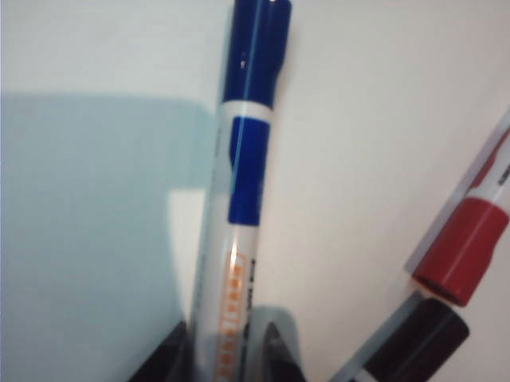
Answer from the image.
Quick one: lateral offset from the jaws to the blue-capped marker at <260, 20>?
=> Right: 0.3 in
Relative to my gripper, is the red-capped marker at <452, 268> on the left or the right?
=> Right
how far forward along the tool axis is the blue-capped marker at <260, 20> relative to the finger tips
=> 1.5 in
How far should you strafe to line up with the black-capped marker at <415, 352>?
=> Right: 2.1 in
